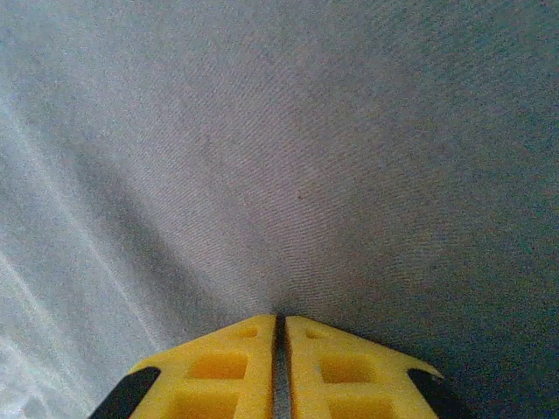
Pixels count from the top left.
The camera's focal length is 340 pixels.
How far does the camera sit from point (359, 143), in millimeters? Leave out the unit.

64

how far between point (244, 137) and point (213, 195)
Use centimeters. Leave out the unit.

1.7

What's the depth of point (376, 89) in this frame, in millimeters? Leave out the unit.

61

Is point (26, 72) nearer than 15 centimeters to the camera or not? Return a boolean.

true

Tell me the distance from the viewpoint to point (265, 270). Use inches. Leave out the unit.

3.3

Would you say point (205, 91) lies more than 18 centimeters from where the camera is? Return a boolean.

false

